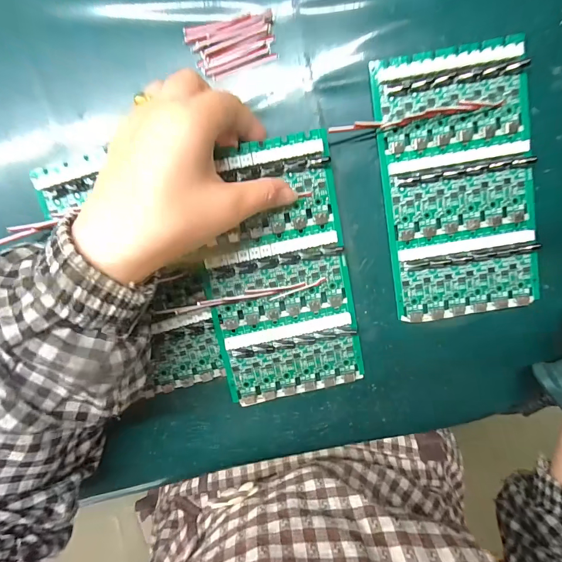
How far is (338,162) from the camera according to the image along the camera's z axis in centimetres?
25.9

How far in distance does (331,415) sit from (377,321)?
86 millimetres

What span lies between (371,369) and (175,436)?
172mm

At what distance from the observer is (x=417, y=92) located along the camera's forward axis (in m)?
0.247

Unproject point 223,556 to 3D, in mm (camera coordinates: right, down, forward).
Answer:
(-33, 159, 206)

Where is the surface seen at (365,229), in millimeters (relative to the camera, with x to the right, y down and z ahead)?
(64, -39, 267)

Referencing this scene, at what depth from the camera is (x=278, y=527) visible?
0.705 ft

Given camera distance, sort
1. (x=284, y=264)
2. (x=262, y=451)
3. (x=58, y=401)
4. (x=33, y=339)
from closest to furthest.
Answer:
(x=33, y=339)
(x=58, y=401)
(x=284, y=264)
(x=262, y=451)

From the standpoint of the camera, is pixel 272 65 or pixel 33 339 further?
pixel 272 65

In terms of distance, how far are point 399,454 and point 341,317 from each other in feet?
0.508

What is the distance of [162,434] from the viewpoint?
0.975 feet

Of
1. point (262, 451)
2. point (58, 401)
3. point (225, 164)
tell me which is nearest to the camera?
point (58, 401)

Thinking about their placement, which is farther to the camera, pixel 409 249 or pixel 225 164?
pixel 409 249

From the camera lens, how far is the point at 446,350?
0.277 metres

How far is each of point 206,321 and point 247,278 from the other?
0.160 ft

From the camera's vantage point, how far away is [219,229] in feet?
0.641

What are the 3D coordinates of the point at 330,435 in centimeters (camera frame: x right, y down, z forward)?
(4.0, 12.6, 29.1)

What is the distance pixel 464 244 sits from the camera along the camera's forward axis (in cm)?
26.2

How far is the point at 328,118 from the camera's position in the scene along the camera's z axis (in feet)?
0.831

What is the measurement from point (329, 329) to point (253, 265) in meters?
0.076

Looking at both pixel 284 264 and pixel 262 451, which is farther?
pixel 262 451

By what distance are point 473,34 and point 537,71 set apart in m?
0.053

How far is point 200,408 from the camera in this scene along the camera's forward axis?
29.0cm
